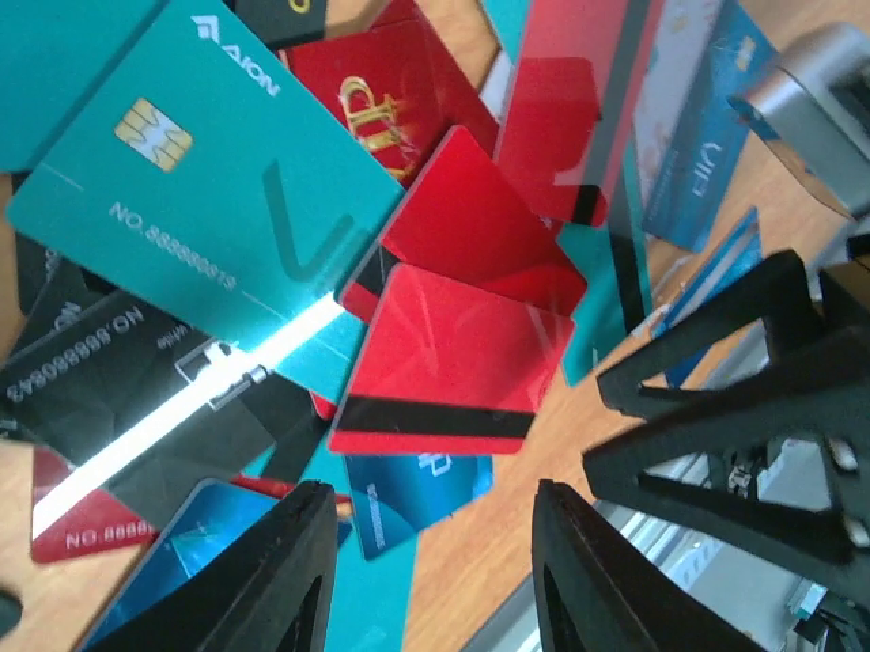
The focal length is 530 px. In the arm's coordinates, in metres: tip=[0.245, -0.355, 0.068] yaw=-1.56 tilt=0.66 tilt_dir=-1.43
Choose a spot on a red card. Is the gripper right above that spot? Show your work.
Red card: pixel (457, 360)
Spot straight below the gripper: (310, 395)
Error right in the image: about 0.046 m
Error up in the image: about -0.002 m
Image right, in the arm's axes = (cos(yaw), sin(yaw)) = (cos(-1.56), sin(-1.56)) = (0.011, -1.000)
Image up, in the arm's axes = (-sin(yaw), cos(yaw)) = (1.000, 0.011)
Move = error right * image right + error up * image up = 0.046 * (0.011, -1.000) + (-0.002) * (1.000, 0.011) = (-0.001, -0.046) m
New position = tip + move = (0.245, -0.355) + (-0.001, -0.046) = (0.244, -0.401) m
Length of the move = sqrt((-0.001)^2 + (-0.046)^2) = 0.046 m
Lined up (within 0.02 m)? 0.046 >= 0.02, so no
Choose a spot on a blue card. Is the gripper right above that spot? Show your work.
Blue card: pixel (403, 495)
Spot straight below the gripper: (310, 395)
Error right in the image: about 0.028 m
Error up in the image: about -0.047 m
Image right, in the arm's axes = (cos(yaw), sin(yaw)) = (cos(-1.56), sin(-1.56)) = (0.011, -1.000)
Image up, in the arm's axes = (-sin(yaw), cos(yaw)) = (1.000, 0.011)
Move = error right * image right + error up * image up = 0.028 * (0.011, -1.000) + (-0.047) * (1.000, 0.011) = (-0.047, -0.029) m
New position = tip + move = (0.245, -0.355) + (-0.047, -0.029) = (0.198, -0.384) m
Length of the move = sqrt((-0.047)^2 + (-0.029)^2) = 0.055 m
Lined up (within 0.02 m)? 0.055 >= 0.02, so no
